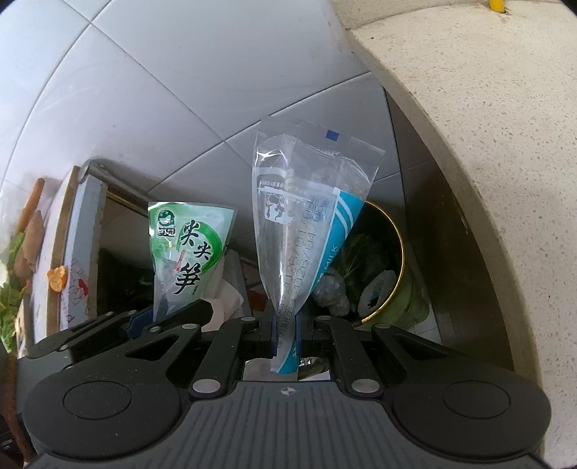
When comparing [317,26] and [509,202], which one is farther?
[317,26]

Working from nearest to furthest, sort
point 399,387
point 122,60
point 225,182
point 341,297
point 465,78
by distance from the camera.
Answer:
1. point 399,387
2. point 465,78
3. point 122,60
4. point 225,182
5. point 341,297

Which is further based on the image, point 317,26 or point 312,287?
point 317,26

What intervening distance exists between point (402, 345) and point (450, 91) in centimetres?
16.9

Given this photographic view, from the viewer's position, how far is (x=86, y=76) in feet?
0.64

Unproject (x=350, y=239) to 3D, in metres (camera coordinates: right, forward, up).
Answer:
(0.132, 0.561, 0.007)

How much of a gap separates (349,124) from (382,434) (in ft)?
1.25

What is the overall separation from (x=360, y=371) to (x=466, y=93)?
18.6 cm

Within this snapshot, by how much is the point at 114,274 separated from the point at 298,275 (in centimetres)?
59.0

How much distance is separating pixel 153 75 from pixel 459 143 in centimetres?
30.0

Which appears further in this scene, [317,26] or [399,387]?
[317,26]

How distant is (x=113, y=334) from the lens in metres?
0.16

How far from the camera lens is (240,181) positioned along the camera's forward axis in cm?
43.1

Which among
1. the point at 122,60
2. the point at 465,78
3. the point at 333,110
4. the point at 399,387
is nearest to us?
the point at 399,387

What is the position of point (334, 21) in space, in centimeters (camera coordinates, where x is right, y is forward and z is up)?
(4.9, 21.0, 23.3)

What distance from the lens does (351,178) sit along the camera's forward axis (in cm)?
12.8

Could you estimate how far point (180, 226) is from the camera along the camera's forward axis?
17.6 cm

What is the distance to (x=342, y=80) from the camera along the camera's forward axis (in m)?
0.29

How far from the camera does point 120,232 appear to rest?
46.3 cm

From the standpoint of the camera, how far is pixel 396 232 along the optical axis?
0.39 metres

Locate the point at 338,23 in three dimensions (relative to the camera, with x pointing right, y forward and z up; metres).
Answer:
(0.053, 0.212, 0.233)

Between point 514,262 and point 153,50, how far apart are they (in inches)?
13.58

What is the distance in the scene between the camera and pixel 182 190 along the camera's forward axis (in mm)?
421
